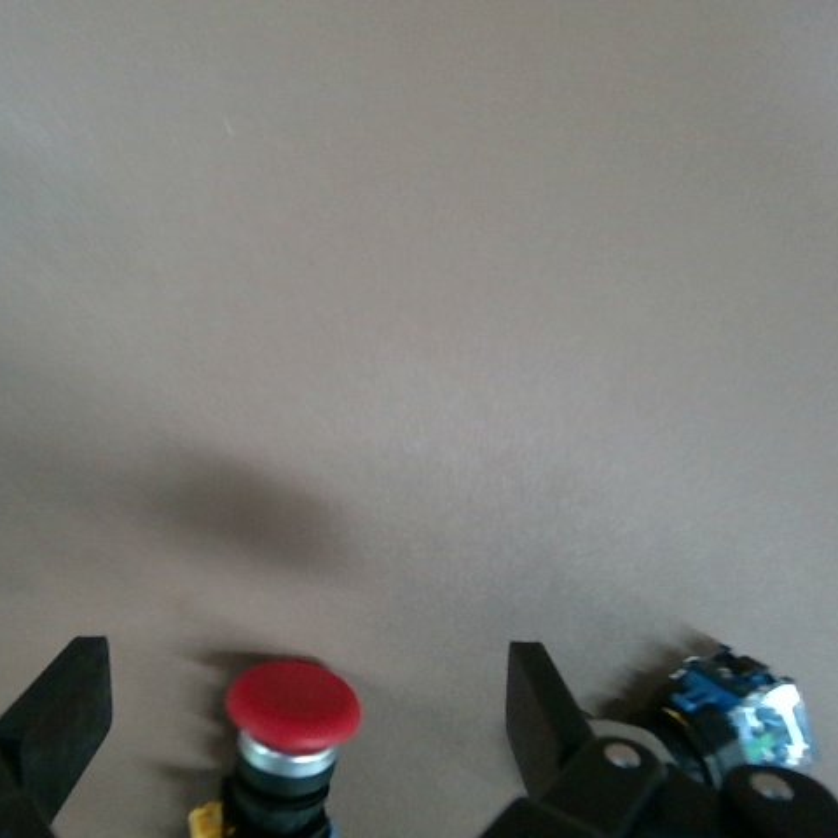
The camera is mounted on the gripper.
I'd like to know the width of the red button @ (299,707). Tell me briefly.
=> The red button @ (299,707) is roughly 0.038 metres across.
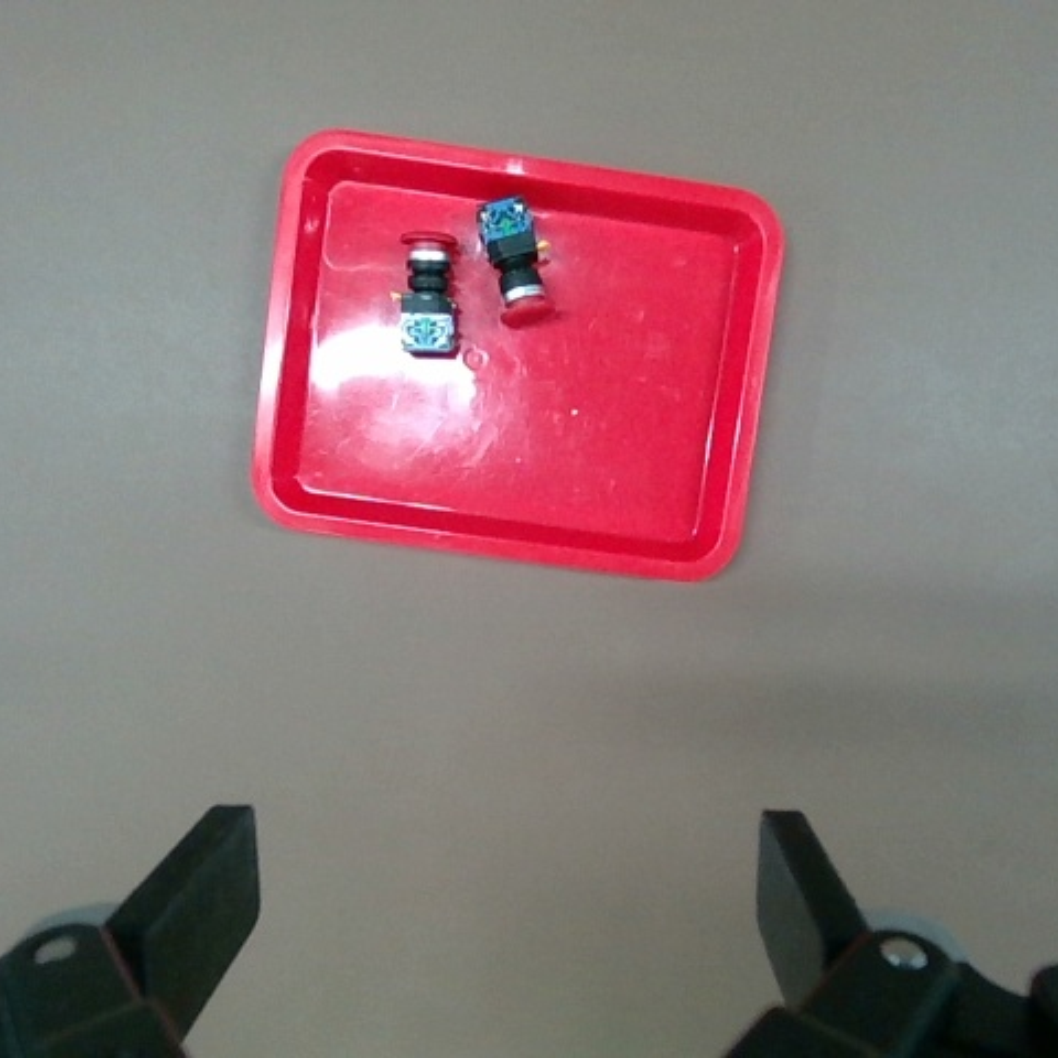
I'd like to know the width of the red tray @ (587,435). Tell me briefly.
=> The red tray @ (587,435) is roughly 0.332 metres across.
